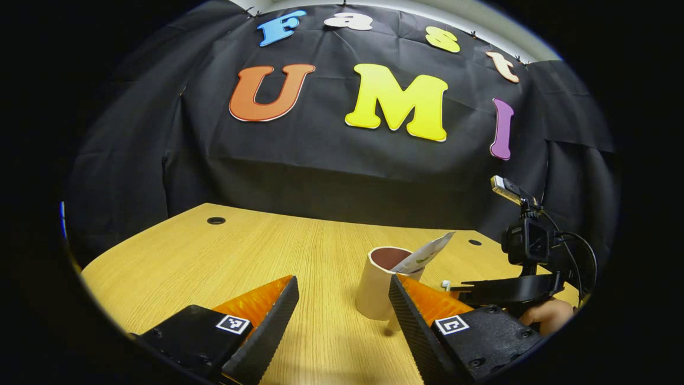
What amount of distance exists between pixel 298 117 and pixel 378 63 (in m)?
0.37

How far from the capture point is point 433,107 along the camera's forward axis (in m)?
0.54

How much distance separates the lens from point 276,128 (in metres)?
0.54

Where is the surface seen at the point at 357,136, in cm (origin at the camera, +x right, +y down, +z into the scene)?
(4.8, -19.6, 55.5)

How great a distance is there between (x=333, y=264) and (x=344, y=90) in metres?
0.58

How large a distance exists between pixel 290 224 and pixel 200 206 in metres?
0.33

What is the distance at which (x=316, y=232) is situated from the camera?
483mm

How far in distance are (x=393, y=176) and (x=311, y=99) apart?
0.39 metres

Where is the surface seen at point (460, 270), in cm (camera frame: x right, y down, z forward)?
(27.1, 19.8, 33.5)

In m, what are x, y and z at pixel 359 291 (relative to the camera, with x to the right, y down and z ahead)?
(0.023, 0.148, 0.216)

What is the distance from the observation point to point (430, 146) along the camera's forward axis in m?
0.56

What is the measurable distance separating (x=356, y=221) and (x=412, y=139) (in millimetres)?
353

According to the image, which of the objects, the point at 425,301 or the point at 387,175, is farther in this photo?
the point at 387,175

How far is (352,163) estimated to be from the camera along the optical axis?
56.2 centimetres

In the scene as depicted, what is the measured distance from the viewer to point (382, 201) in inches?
23.41

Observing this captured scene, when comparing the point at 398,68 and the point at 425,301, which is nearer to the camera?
the point at 425,301

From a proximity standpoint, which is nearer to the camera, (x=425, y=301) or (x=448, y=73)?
(x=425, y=301)

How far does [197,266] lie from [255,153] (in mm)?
424

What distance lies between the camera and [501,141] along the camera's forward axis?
53.1 centimetres

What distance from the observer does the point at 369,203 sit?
59.3 centimetres

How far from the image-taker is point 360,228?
0.56 metres
